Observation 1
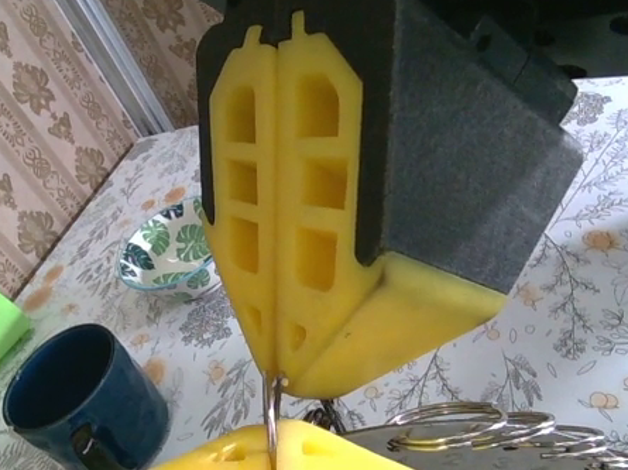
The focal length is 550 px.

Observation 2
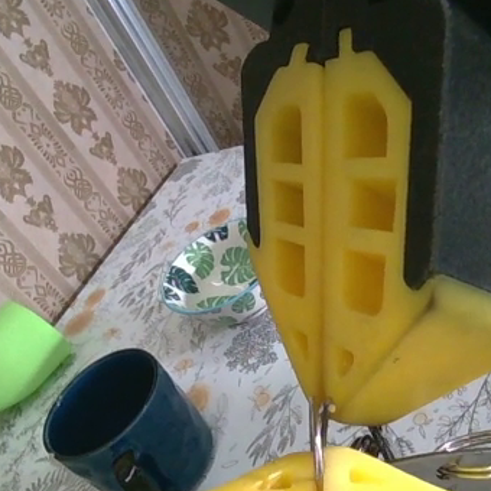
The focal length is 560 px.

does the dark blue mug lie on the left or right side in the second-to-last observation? left
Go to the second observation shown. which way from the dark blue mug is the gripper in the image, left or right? right
